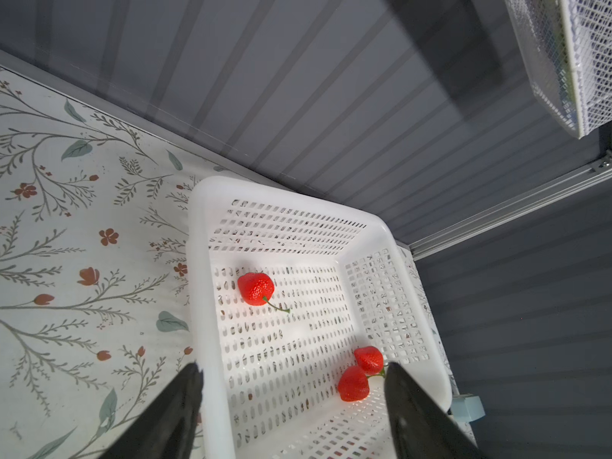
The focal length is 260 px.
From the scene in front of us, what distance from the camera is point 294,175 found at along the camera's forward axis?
48.9cm

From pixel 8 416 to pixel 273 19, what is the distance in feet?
1.260

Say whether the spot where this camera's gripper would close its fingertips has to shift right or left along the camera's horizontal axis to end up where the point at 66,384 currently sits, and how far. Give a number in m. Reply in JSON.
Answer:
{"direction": "left", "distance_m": 0.173}

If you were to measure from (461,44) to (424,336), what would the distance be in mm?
368

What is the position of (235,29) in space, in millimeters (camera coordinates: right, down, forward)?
(-78, -206, 278)

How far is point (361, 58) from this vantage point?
0.326m

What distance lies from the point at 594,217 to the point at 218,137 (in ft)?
2.538

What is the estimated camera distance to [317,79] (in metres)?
0.340

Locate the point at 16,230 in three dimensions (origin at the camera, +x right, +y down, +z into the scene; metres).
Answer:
(-0.234, 0.001, 0.194)

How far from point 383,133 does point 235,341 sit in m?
0.368

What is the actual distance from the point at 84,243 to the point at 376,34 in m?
0.373

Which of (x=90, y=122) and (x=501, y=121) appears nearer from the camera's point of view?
(x=90, y=122)

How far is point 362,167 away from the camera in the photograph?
19.56 inches

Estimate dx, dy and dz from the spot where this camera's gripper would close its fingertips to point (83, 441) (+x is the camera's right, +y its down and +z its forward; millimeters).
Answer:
(-155, 93, 81)

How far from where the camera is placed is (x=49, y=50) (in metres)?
0.265

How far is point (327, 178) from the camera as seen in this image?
0.508 m

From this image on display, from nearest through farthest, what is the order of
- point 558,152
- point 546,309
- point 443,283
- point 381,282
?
point 381,282, point 558,152, point 546,309, point 443,283

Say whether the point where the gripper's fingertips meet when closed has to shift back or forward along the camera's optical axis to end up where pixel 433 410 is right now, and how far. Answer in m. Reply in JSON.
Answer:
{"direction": "back", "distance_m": 0.023}

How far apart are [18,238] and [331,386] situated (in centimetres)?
36.5

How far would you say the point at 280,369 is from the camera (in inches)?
12.21

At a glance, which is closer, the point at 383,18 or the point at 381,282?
the point at 383,18

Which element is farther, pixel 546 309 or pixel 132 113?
pixel 546 309

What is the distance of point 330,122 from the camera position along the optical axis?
39.9cm

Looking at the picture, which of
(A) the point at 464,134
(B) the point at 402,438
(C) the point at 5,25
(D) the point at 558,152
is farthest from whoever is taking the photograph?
(D) the point at 558,152

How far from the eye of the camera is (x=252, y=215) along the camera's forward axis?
27.7cm

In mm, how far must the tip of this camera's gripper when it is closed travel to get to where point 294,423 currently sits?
255

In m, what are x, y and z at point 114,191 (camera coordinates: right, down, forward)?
(-0.202, -0.038, 0.259)
